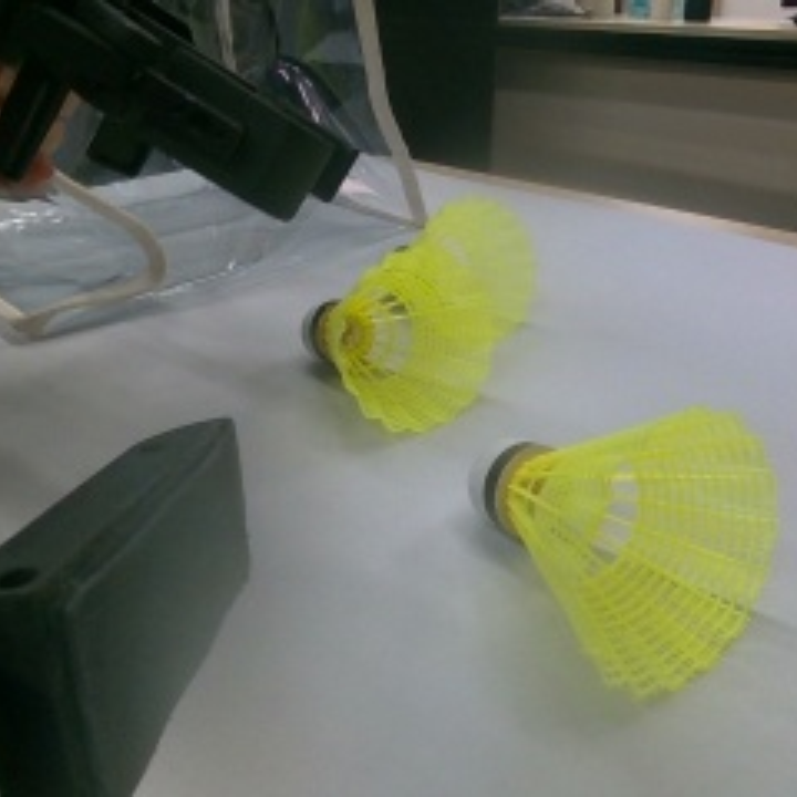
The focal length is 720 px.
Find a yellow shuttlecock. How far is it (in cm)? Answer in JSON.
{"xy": [635, 509], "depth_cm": 19.9}
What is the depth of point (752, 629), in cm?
18.1
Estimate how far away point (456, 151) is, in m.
1.349
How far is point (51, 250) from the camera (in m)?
0.416
